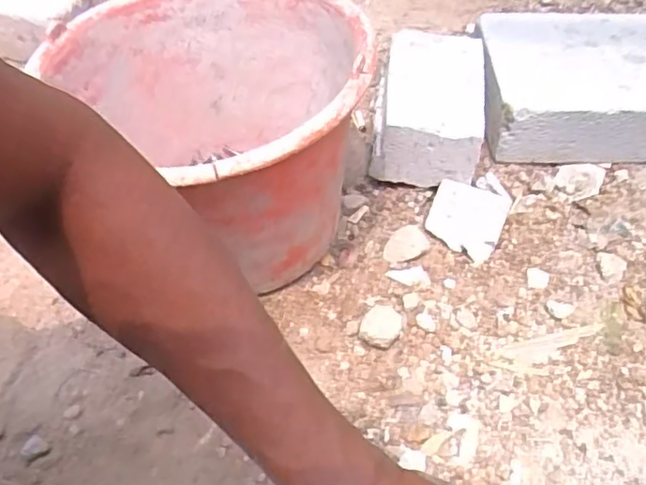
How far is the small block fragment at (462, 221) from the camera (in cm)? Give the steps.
Opposite edges: (504, 189), (475, 264)
Actual size ≈ 8.2 cm
Apparent size = sqrt((504 - 475)^2 + (264 - 189)^2) = 80 px
Focal length ≈ 610 px
Distance from the camera = focal length * actual size / apparent size = 610 * 8.2 / 80 = 62.5 cm
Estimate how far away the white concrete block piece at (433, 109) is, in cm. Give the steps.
Opposite edges: (425, 31), (425, 188)
Actual size ≈ 17.6 cm
Apparent size = 188 - 31 = 157 px
Distance from the camera = focal length * actual size / apparent size = 610 * 17.6 / 157 = 68.4 cm
